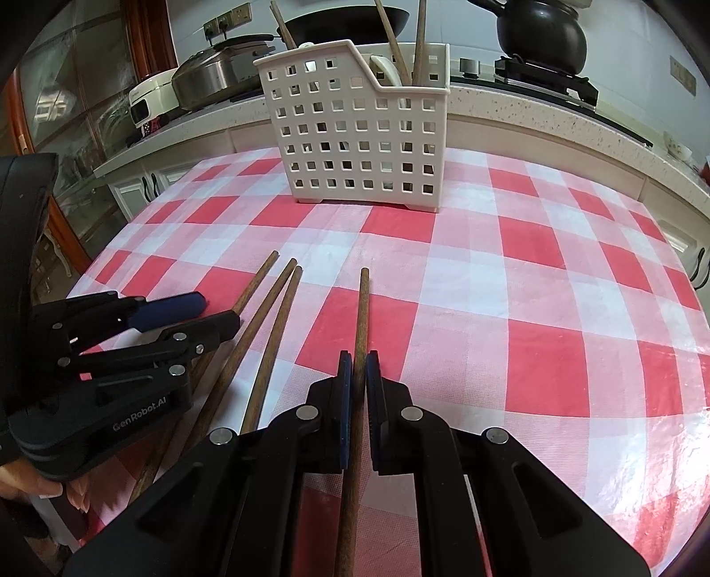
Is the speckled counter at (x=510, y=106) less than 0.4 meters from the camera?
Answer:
Yes
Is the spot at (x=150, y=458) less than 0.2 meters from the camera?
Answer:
Yes
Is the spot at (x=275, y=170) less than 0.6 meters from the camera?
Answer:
Yes
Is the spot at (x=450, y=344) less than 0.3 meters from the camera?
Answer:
Yes
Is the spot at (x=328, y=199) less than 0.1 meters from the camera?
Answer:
No
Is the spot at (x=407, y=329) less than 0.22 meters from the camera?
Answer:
Yes
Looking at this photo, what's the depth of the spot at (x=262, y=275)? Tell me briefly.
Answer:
The spot at (x=262, y=275) sits about 0.191 meters away.
